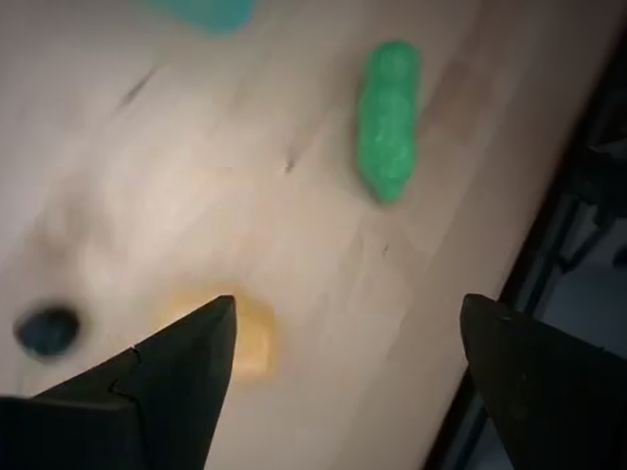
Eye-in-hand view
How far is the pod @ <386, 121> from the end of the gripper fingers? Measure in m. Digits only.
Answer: 0.131
